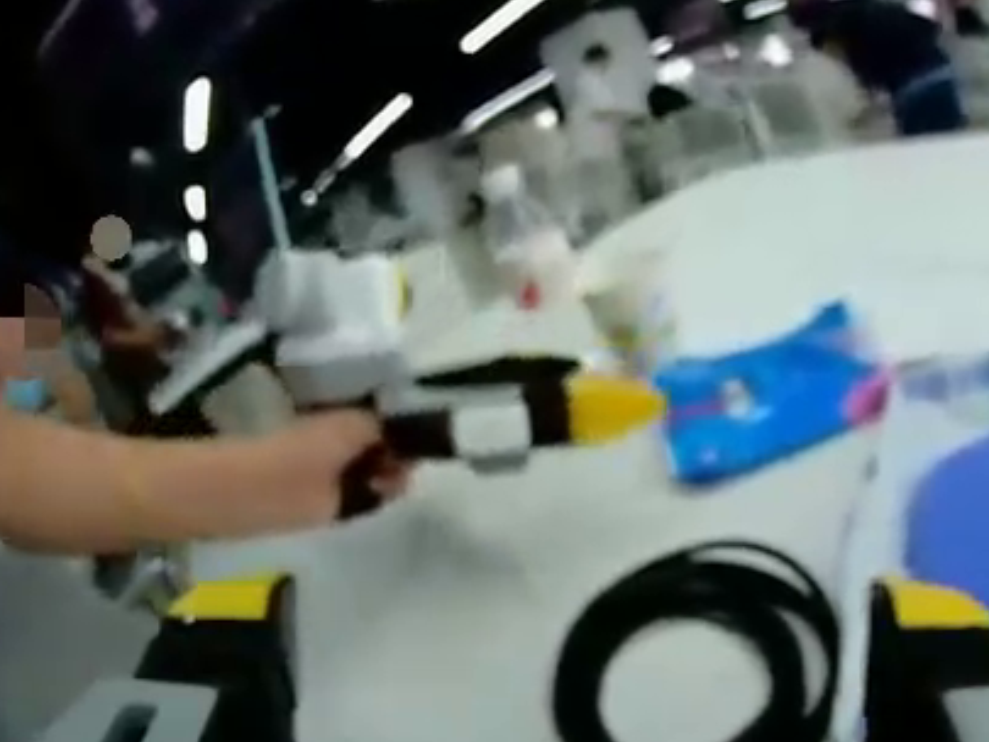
As seen in the photo, which lies farther from the camera: the bottle or the cup? Answer: the bottle
Need to know how long the bottle is before moving on. Answer: about 0.11 meters
How wide do my fingers need to spread to hold the bottle? Answer: about 0.06 meters
